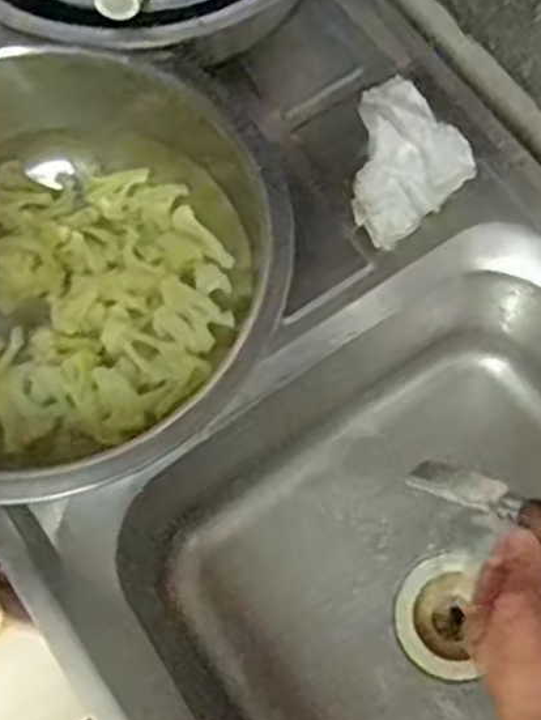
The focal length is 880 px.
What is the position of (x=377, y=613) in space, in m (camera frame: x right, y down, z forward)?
(0.094, 0.225, 0.769)

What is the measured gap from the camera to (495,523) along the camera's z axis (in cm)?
55.7

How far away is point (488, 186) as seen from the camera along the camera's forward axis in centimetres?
73.0

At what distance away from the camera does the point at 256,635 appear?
761 millimetres

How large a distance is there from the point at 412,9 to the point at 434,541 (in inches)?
19.38

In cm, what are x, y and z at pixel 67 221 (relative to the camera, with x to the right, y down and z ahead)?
(-15.1, -10.4, 69.5)

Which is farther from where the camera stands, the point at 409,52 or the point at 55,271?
the point at 409,52

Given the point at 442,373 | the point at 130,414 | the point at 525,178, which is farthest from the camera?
the point at 442,373

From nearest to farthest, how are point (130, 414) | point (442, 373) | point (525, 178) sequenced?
point (130, 414), point (525, 178), point (442, 373)

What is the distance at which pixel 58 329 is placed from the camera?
26.02 inches

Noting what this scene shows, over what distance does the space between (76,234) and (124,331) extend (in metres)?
0.088

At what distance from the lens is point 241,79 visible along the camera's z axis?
75.1 centimetres

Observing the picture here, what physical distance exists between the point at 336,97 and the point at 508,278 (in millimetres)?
220

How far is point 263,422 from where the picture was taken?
81.4 centimetres

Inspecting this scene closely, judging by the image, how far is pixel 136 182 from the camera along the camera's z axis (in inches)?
27.79

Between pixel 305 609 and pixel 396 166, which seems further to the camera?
pixel 305 609

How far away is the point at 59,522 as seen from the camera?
648mm

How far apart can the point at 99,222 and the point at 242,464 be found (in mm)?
250

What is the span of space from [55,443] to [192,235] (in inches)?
7.24

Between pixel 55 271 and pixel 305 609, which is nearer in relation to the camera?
pixel 55 271

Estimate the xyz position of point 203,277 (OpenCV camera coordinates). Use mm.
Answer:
(-49, -61, 673)

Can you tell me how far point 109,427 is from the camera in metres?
0.635

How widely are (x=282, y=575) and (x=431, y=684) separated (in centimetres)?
15.9
